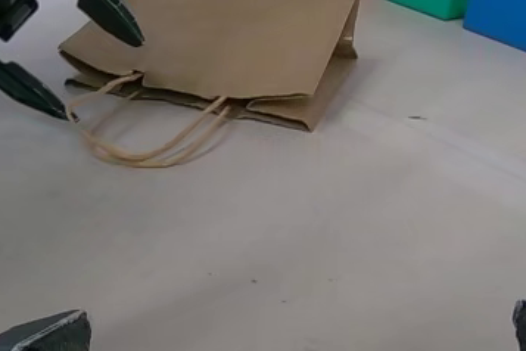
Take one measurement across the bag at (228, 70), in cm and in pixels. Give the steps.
Actual size ≈ 20.6 cm
Endpoints: (75, 67), (346, 74)
Size in the image = √((346 - 75)² + (74 - 67)²) = 271 px
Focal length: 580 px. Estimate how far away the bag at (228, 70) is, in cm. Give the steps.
Depth = focal length × actual size / size in the image = 580 × 20.6 / 271 = 44.1 cm
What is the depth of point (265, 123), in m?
0.391
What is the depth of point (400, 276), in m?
0.273
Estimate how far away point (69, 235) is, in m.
0.298
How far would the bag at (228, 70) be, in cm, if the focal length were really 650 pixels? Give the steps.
Depth = focal length × actual size / size in the image = 650 × 20.6 / 271 = 49.4 cm
